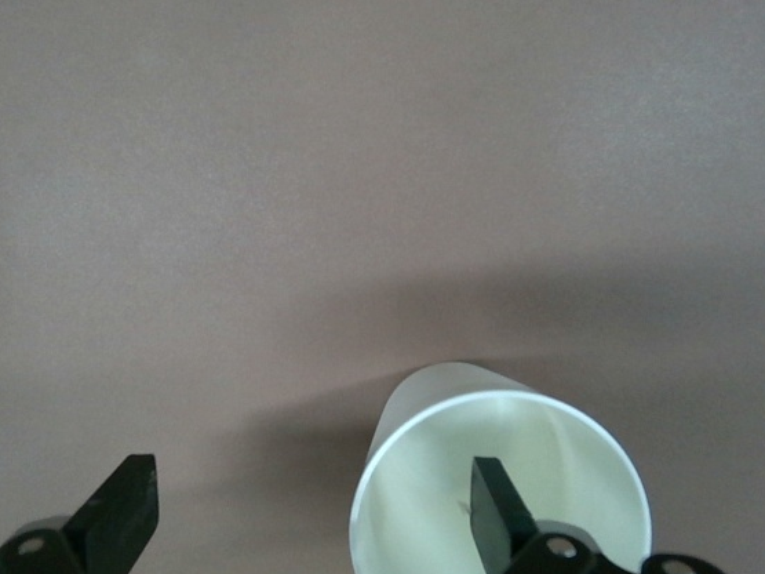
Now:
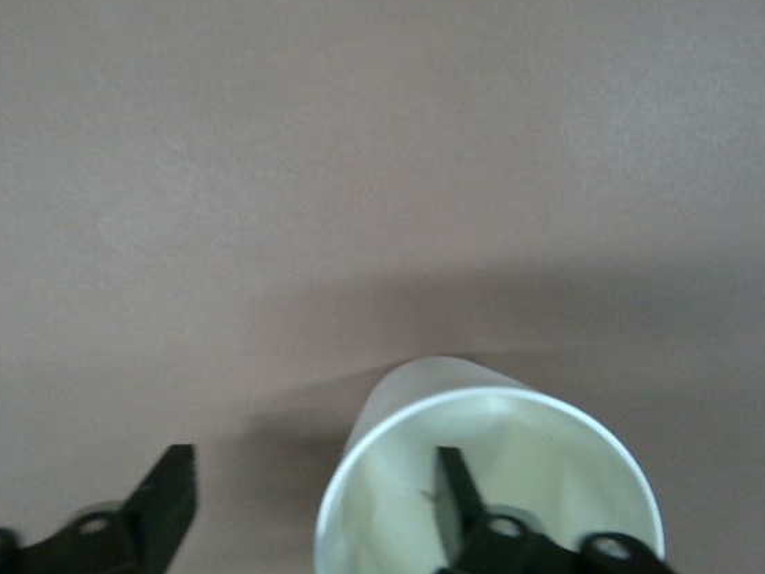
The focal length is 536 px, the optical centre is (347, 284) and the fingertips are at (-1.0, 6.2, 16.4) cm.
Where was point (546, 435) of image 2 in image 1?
[550, 434]
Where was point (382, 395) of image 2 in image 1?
[400, 399]
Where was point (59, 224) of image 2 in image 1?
[104, 247]
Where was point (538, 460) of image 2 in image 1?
[543, 457]
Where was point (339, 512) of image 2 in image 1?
[368, 512]
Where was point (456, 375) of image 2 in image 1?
[467, 380]
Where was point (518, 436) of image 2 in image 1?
[524, 436]
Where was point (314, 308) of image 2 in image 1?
[337, 319]
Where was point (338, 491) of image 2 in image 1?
[365, 492]
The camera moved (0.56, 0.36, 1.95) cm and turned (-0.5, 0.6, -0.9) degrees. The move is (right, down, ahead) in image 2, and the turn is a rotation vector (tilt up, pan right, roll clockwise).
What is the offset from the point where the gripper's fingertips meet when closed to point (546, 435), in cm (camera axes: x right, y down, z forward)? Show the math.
Same point in image 1: (550, 434)
Lens distortion: small
Corrected for the turn = (550, 434) rotated by (0.5, -0.6, 0.9) degrees = (541, 432)
Shift in x = 541 - 546 = -5 px, too small to triangulate
Depth: about 18.4 cm
Right of the camera = (x - centre x) * depth / focal length = (546 - 347) * 18.4 / 536 = 6.8 cm
Down from the camera = (y - centre y) * depth / focal length = (435 - 284) * 18.4 / 536 = 5.2 cm
Offset = (right, down, depth) - fingertips = (6.8, 5.2, 18.4) - (-1.0, 6.2, 16.4) = (7.8, -1.0, 2.0) cm
If I closed now, would that point be between the fingertips? no
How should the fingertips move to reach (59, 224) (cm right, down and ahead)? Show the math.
Same point in image 1: (104, 247)
Lens distortion: small
Corrected for the turn = (104, 247) rotated by (0.5, -0.6, 0.9) degrees = (98, 238)
Shift in x = 98 - 59 = 39 px
Pixels from centre = 98 - 347 = -249 px
Depth = (focal length * move right - pixels from centre * move ahead) / shift = (536 * 0.56 - (-249) * 1.95) / 39 = (300.16 - (-485.55)) / 39 = 785.71 / 39 = 20.1 cm
Right of the camera = (x - centre x) * depth / focal length = (59 - 347) * 20.1 / 536 = -10.8 cm
Down from the camera = (y - centre y) * depth / focal length = (224 - 284) * 20.1 / 536 = -2.2 cm
Offset = (right, down, depth) - fingertips = (-10.8, -2.2, 20.1) - (-1.0, 6.2, 16.4) = (-9.8, -8.4, 3.7) cm
If I closed now, would that point be between the fingertips? no
